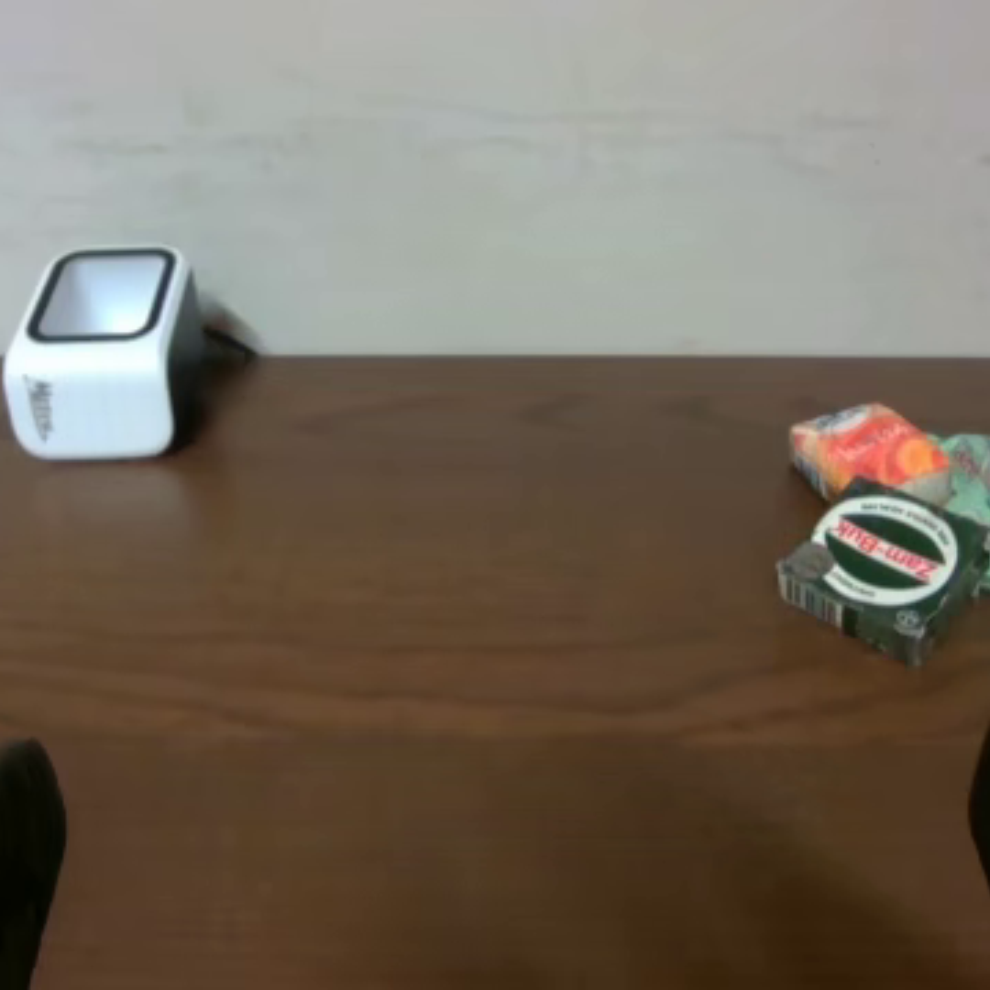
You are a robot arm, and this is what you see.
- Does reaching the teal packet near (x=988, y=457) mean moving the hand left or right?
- Right for the teal packet near (x=988, y=457).
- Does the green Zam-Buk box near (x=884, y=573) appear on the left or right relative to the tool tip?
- I'd say right.
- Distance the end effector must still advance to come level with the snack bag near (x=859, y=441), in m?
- 0.34m more.
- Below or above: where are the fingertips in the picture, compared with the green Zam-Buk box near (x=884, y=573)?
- The fingertips appear below the green Zam-Buk box near (x=884, y=573) in the picture.
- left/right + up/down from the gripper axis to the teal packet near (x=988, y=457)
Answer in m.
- Aligning the claw with the teal packet near (x=988, y=457) in gripper coordinates takes 0.23m right and 0.09m down.
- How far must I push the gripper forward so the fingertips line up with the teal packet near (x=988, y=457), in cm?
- Approximately 32cm.
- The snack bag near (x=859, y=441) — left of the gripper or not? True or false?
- False
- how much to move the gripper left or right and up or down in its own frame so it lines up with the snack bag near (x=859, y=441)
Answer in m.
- To center the snack bag near (x=859, y=441) on the tool axis, the gripper moves 0.17m right and 0.09m down.
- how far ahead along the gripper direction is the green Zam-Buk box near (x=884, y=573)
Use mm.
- Looks like 241mm.
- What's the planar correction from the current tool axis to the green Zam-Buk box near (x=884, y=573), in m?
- It's 0.15m right and 0.11m down in the gripper's frame.
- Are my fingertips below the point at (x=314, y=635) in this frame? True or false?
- True.
